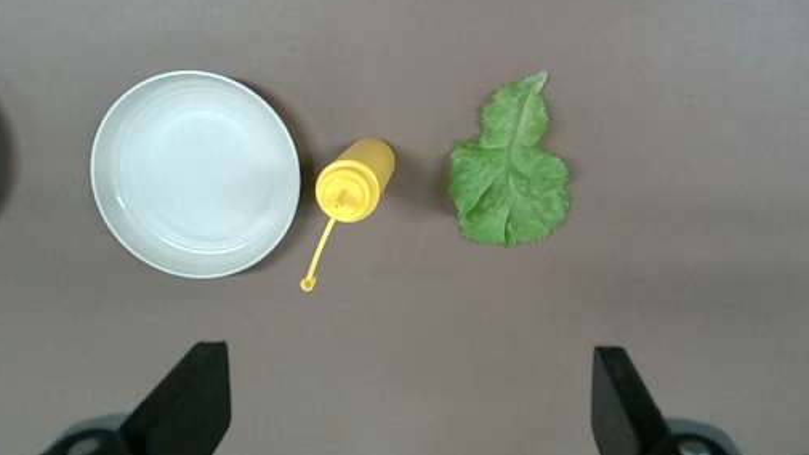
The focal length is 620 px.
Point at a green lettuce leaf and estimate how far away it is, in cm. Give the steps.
Location: (508, 185)
Endpoints: (491, 101), (521, 242)
Apparent size = √((521 - 491)² + (242 - 101)²) = 144 px
True size ≈ 13.9 cm
Depth = focal length × true size / apparent size = 620 × 13.9 / 144 = 59.8 cm
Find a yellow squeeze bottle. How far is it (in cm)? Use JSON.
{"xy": [351, 185], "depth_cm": 44.9}
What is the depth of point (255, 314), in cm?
62.4
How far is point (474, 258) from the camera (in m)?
0.614
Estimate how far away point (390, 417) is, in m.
0.637
